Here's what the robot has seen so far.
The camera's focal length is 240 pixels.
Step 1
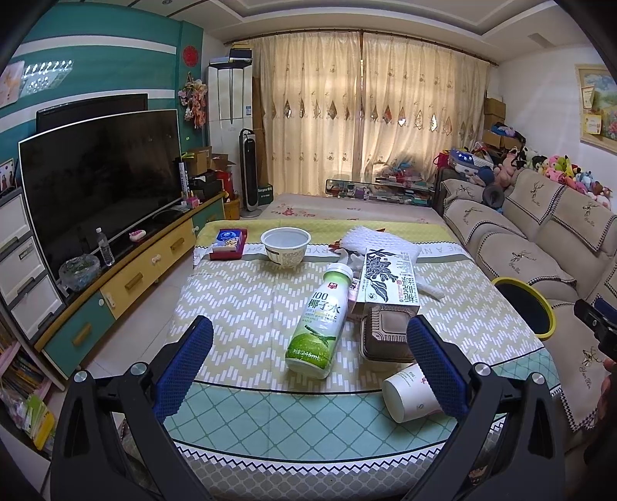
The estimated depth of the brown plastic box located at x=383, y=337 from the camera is 21.7 centimeters.
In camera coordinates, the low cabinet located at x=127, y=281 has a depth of 110.8 centimeters.
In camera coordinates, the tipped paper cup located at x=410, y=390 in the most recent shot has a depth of 17.9 centimeters.
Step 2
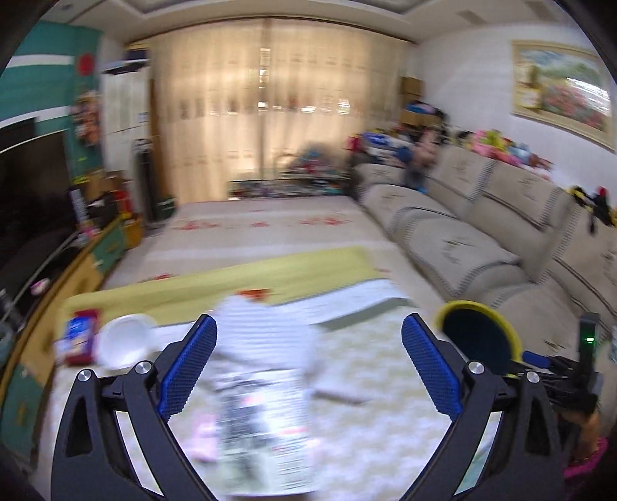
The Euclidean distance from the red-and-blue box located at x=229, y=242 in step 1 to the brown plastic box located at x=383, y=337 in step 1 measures 35.7 centimeters.
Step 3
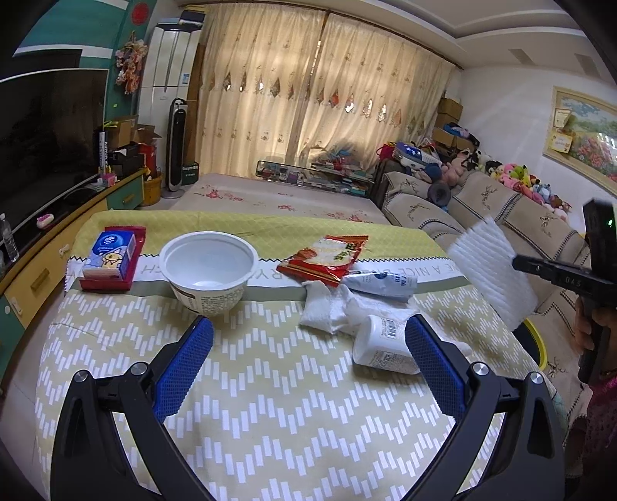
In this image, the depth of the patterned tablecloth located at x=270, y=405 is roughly 14.8 centimeters.
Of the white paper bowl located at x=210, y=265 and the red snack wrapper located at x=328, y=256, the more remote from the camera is the red snack wrapper.
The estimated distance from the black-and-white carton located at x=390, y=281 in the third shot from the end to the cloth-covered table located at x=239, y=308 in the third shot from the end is 22.1 centimeters.
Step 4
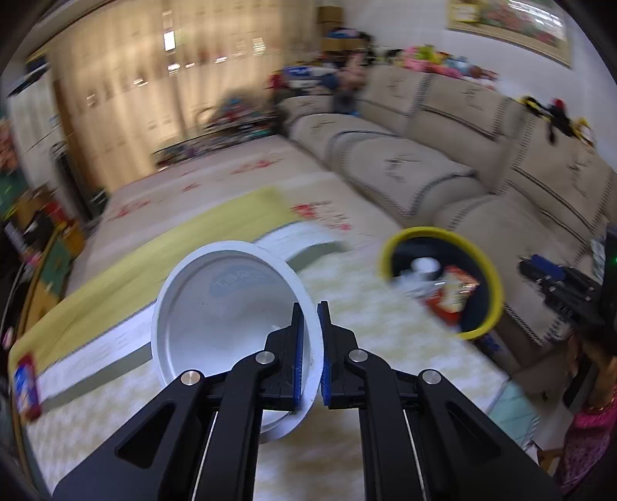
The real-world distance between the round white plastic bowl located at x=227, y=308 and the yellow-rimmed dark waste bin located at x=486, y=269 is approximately 43.1 centimeters.
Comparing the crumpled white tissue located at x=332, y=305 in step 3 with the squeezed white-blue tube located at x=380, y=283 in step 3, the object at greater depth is the squeezed white-blue tube.
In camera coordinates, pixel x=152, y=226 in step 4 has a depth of 121.8 centimeters.
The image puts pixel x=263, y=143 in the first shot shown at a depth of 266.4 centimeters.
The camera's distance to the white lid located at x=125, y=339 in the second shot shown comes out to 24.2 centimeters.
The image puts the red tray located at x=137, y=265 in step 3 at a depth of 22.5 centimeters.
